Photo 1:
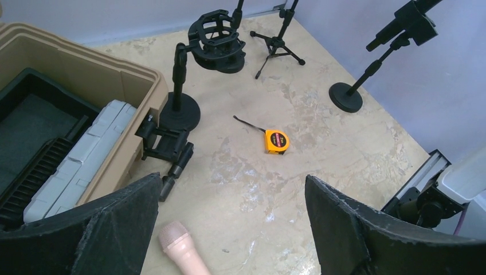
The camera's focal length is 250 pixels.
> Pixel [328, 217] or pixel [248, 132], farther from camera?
Pixel [248, 132]
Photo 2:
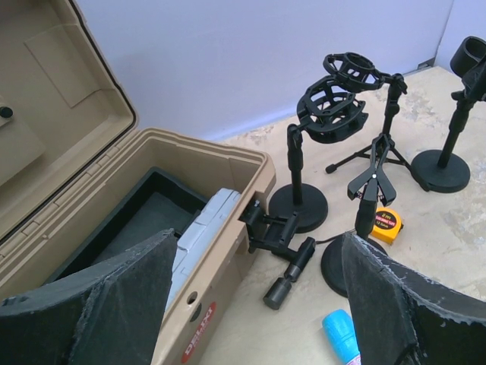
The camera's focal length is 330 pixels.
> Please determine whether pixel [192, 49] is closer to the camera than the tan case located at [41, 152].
Nope
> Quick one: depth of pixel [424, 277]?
9.1 cm
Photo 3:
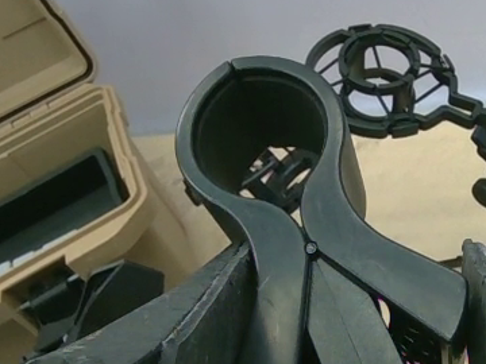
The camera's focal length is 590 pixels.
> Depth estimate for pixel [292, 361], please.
11.4 cm
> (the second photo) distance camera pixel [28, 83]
43.0 cm
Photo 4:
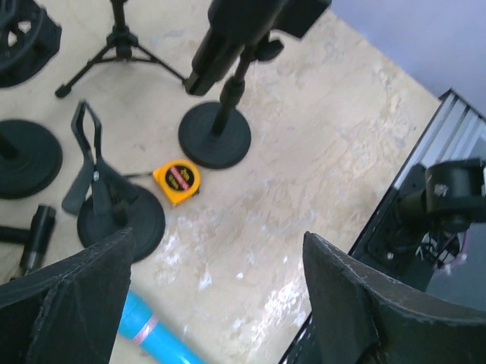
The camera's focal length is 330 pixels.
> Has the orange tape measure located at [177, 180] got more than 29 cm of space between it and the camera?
Yep
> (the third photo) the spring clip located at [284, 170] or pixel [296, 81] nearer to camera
Pixel [296, 81]
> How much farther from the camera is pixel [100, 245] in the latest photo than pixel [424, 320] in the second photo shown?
5.1 cm
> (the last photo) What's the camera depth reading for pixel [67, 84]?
45.4 cm
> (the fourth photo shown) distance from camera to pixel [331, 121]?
56.5 cm
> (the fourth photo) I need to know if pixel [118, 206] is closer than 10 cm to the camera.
Nope
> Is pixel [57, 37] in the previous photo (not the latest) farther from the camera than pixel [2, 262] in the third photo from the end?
Yep
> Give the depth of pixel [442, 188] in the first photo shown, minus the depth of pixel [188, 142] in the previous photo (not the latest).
30.7 cm
